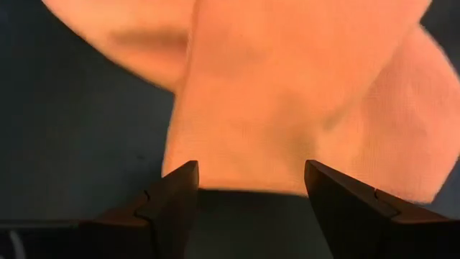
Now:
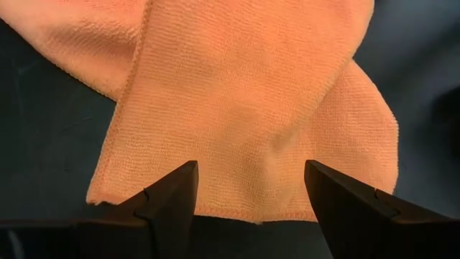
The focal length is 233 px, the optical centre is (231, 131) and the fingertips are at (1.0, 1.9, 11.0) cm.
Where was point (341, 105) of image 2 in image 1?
[401, 77]
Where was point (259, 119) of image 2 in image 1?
[307, 102]
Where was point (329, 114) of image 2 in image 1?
[386, 88]
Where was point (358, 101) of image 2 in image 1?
[420, 71]
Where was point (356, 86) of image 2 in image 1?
[420, 56]
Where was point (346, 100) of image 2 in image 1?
[407, 71]
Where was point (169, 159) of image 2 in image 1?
[225, 144]
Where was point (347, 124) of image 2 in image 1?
[406, 97]
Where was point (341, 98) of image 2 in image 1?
[402, 69]
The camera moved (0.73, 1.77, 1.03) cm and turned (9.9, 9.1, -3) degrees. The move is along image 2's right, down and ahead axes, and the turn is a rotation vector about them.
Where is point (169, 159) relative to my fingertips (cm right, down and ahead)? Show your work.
In image 1: (225, 144)
Lens distortion: small
Without the rotation = (225, 144) rotated by (-9.9, -9.1, 3) degrees = (185, 185)
Disparity in y = 185 - 159 = 26 px
Pixels from centre = 185 - 131 = 54 px
Depth = (focal length * move down - pixels from centre * move ahead) / disparity = (233 * 1.77 - 54 * 1.03) / 26 = (412.41 - 55.62) / 26 = 356.79 / 26 = 13.7 cm
Right of the camera = (x - centre x) * depth / focal length = (169 - 231) * 13.7 / 233 = -3.6 cm
Down from the camera = (y - centre y) * depth / focal length = (159 - 131) * 13.7 / 233 = 1.6 cm
From the fingertips = (right, down, depth) - fingertips = (-3.6, 1.6, 13.7) - (1.0, 1.9, 11.0) = (-4.6, -0.3, 2.7) cm
Would the fingertips close on that exact spot? no
